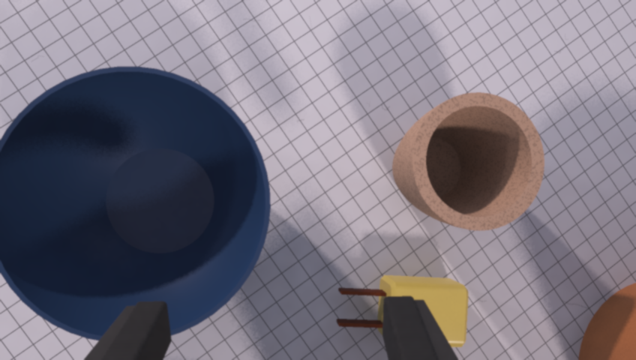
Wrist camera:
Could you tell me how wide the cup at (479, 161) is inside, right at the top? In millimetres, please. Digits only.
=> 37
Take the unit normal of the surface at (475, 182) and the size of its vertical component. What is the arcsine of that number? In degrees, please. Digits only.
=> 11
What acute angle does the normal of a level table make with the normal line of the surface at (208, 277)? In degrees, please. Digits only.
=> 58
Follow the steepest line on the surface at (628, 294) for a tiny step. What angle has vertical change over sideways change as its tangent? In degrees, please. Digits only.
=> 84
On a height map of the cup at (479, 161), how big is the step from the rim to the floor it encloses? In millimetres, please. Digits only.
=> 44
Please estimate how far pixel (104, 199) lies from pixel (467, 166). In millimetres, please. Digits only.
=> 149
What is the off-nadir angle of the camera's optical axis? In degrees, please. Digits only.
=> 7
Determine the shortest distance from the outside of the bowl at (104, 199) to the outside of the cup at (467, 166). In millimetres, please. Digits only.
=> 47
